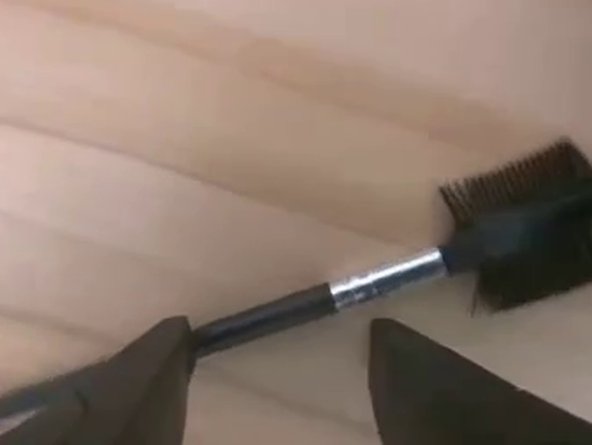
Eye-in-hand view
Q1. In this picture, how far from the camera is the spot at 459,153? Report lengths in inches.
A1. 4.2

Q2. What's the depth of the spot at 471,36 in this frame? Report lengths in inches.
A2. 4.1

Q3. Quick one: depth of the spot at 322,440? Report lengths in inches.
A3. 4.5

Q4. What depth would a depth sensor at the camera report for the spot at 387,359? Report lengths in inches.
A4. 3.8

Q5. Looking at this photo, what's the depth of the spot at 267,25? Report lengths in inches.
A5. 4.1

